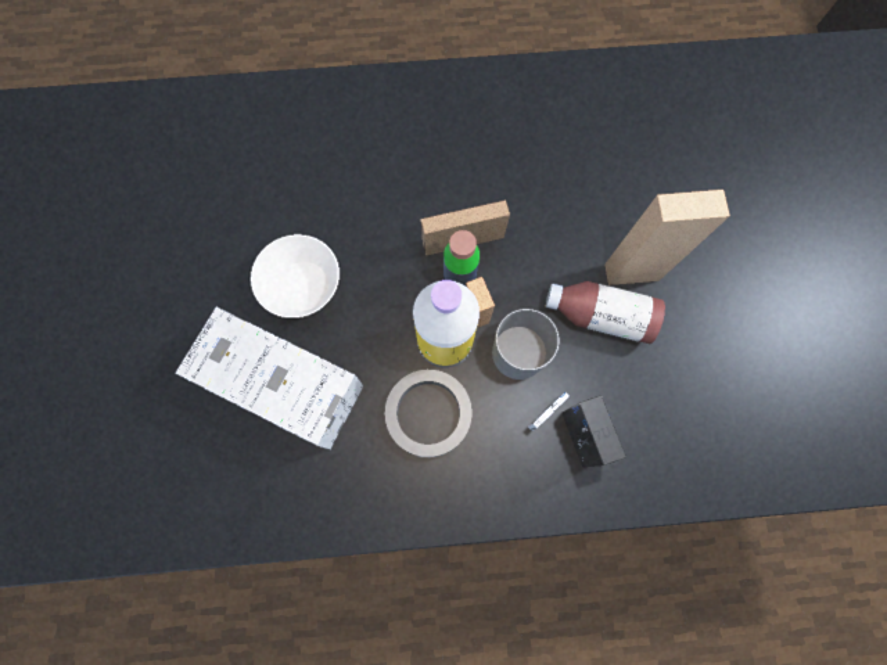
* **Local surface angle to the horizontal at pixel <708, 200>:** 0 degrees
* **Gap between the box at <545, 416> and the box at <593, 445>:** 0.009 m
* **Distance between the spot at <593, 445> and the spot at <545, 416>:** 0.072 m
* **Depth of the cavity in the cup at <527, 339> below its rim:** 0.068 m
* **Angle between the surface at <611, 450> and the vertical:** 90 degrees
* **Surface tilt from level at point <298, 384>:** 0 degrees
